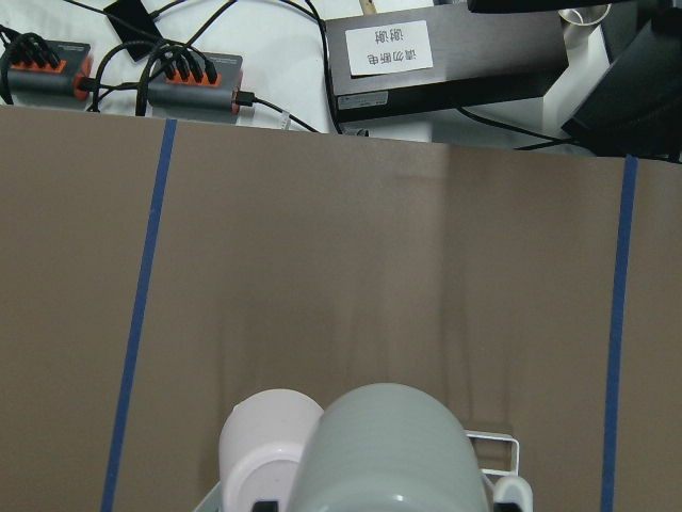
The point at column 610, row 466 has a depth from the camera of 0.391 m.
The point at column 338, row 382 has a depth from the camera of 0.407 m.
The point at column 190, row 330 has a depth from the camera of 0.417 m.
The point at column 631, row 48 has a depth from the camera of 0.485 m.
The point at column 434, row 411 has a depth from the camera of 0.182 m.
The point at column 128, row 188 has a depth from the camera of 0.435 m.
